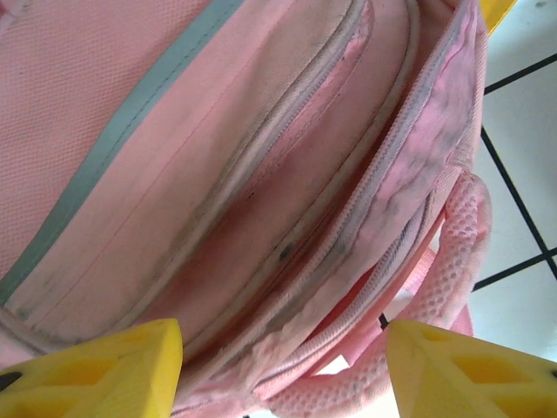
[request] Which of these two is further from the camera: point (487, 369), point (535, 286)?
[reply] point (535, 286)
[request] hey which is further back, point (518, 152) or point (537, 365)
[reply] point (518, 152)
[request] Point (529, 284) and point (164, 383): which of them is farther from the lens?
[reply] point (529, 284)
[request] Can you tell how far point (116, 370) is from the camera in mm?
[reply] 66 mm
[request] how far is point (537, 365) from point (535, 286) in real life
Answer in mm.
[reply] 161 mm
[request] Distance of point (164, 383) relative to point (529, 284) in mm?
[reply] 205 mm
